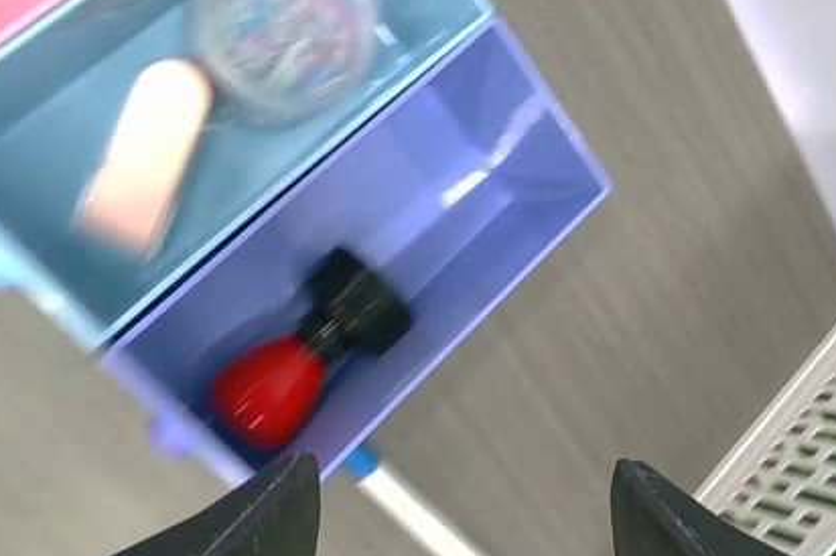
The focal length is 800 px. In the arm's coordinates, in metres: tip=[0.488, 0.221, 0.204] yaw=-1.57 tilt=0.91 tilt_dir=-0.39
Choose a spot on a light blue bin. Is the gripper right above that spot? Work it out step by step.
Light blue bin: at (3, 147)
Going straight down, the gripper lands at: (283, 407)
Offset right in the image ≈ -0.088 m
Offset up in the image ≈ 0.089 m
Image right, in the arm's axes = (cos(yaw), sin(yaw)) = (cos(-1.57), sin(-1.57)) = (0.001, -1.000)
Image up, in the arm's axes = (-sin(yaw), cos(yaw)) = (1.000, 0.001)
Move = offset right × image right + offset up × image up = -0.088 × (0.001, -1.000) + 0.089 × (1.000, 0.001) = (0.089, 0.088) m
Goal = tip + move = (0.488, 0.221) + (0.089, 0.088) = (0.577, 0.309) m
Distance to move = √(0.089² + 0.088²) = 0.125 m
Lined up (within 0.02 m)? 0.125 ≥ 0.02, so no
